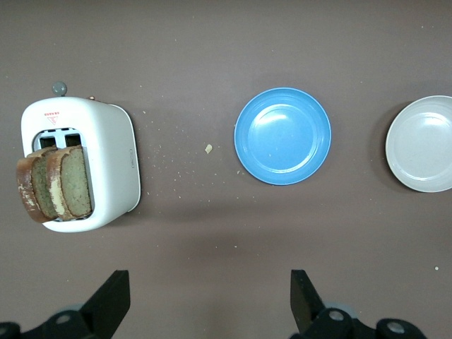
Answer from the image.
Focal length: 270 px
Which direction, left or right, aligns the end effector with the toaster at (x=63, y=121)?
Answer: left
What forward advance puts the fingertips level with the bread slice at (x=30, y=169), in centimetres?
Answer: 21.6
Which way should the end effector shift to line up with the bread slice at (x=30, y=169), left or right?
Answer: left
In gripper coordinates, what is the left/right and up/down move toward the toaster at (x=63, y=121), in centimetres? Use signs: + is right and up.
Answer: [-25.0, 11.9]
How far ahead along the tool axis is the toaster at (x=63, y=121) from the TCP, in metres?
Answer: 0.277
